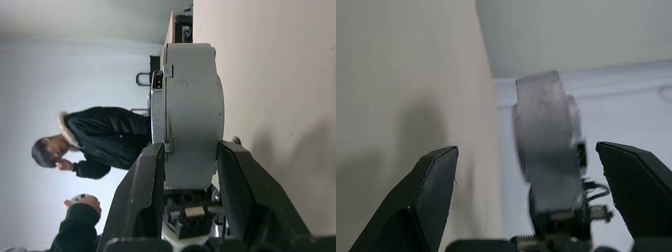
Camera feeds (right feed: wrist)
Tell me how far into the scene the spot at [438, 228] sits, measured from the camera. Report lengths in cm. 7.5 cm
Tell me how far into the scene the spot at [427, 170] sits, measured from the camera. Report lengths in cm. 7.0 cm
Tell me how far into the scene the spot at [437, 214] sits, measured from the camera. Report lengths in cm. 7.4 cm
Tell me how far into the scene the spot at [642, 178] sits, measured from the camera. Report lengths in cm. 7.0 cm
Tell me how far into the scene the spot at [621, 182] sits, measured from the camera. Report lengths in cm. 8.3 cm
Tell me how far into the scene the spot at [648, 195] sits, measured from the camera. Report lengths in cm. 6.7 cm
